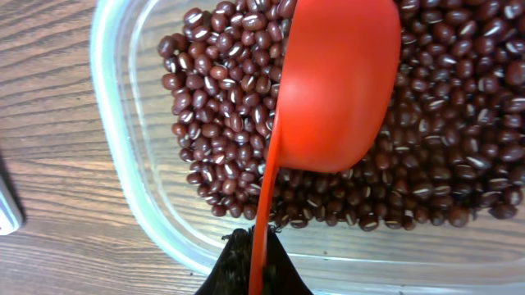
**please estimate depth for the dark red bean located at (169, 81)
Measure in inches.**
Around 4.4 in.

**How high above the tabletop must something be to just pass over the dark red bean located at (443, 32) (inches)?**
Its top is 1.3 in up.

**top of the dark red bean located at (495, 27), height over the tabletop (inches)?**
It reaches 1.4 in.

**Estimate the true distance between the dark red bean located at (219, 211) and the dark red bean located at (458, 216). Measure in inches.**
I get 3.8 in.

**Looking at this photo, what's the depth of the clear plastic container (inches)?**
About 5.9 in.

